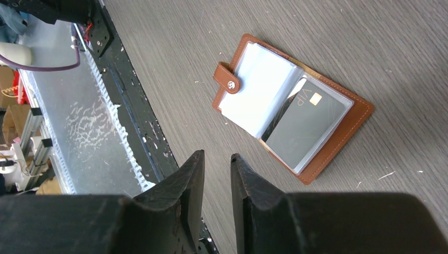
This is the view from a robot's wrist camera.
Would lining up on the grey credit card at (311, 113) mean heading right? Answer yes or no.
yes
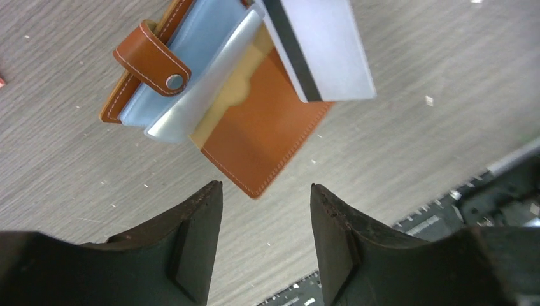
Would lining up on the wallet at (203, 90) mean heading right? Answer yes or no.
no
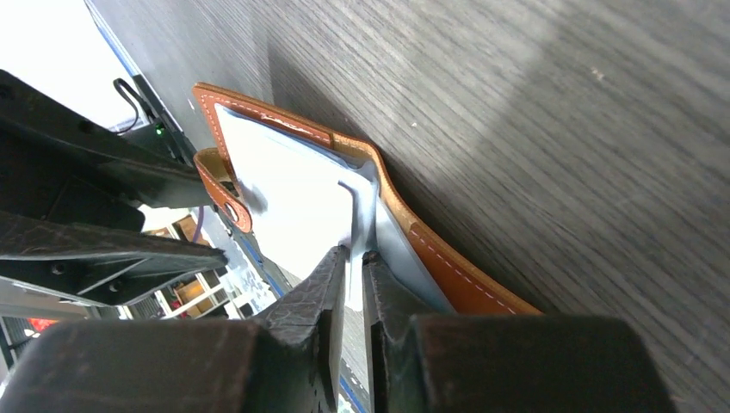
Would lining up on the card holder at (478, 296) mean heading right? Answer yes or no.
yes
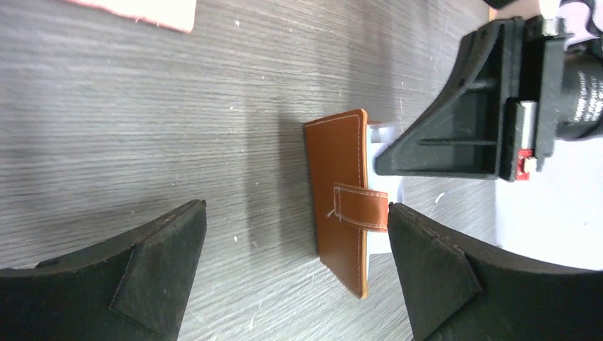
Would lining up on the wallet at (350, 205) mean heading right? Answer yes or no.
yes
